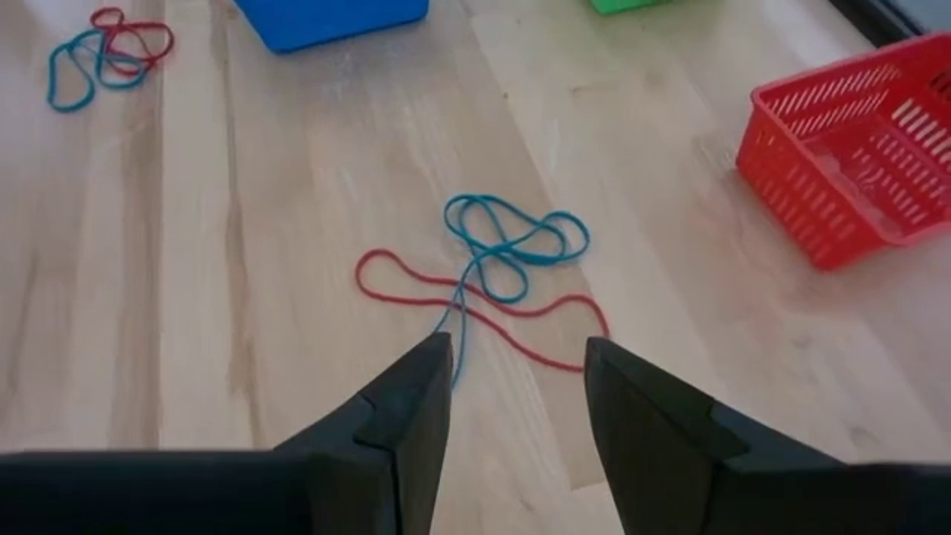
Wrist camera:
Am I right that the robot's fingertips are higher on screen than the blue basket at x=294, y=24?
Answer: No.
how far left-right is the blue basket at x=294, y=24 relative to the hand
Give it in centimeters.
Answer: 14.3 cm to the left.
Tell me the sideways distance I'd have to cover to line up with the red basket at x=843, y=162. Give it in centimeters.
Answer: 23.3 cm to the right.
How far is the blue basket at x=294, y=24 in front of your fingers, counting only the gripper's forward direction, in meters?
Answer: 0.287 m.
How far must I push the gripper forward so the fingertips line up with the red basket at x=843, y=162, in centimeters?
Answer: 22.8 cm.
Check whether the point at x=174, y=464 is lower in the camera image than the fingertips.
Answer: Yes.
